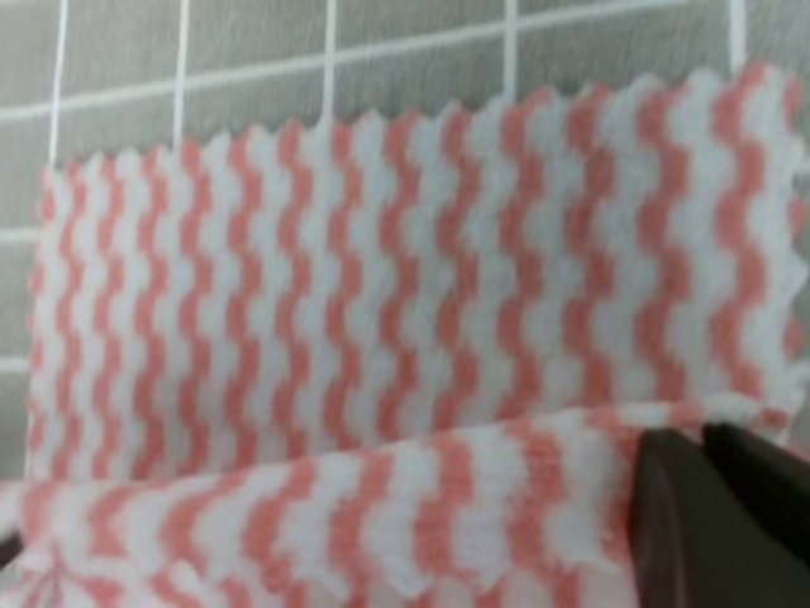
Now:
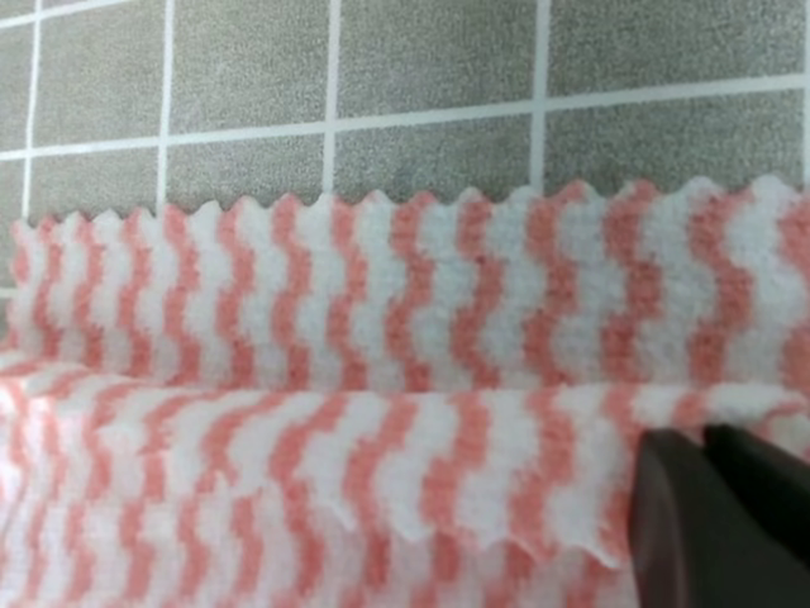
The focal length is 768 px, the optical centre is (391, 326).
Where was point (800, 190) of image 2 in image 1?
[728, 78]
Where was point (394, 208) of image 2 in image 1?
[386, 125]
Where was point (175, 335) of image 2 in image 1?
[192, 253]
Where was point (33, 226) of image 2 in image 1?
[60, 169]
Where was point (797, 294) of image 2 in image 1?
[731, 163]
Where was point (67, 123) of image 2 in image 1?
[91, 77]
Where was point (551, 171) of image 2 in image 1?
[522, 82]
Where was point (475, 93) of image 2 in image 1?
[455, 20]
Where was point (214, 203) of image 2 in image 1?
[226, 133]
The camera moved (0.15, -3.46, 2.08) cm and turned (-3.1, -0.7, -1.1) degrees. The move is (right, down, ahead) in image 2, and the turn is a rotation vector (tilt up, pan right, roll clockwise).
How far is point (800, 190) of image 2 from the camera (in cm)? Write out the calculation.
In image 1: (728, 78)
Lens distortion: small
With the camera's turn undone = (728, 78) rotated by (3.1, 0.7, 1.1) degrees = (751, 37)
Parallax in y = 37 - 190 = -153 px
Pixels from centre = 37 - 326 = -289 px
Depth = (focal length * move down - pixels from centre * move ahead) / parallax = (768 * (-3.46) - (-289) * 2.08) / (-153) = (-2657.28 - (-601.12)) / (-153) = -2056.16 / (-153) = 13.4 cm
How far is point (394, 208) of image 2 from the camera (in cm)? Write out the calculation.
In image 1: (386, 125)
Lens distortion: small
With the camera's turn undone = (386, 125) rotated by (3.1, 0.7, 1.1) degrees = (400, 80)
Parallax in y = 80 - 208 = -128 px
Pixels from centre = 80 - 326 = -246 px
Depth = (focal length * move down - pixels from centre * move ahead) / parallax = (768 * (-3.46) - (-246) * 2.08) / (-128) = (-2657.28 - (-511.68)) / (-128) = -2145.6 / (-128) = 16.8 cm
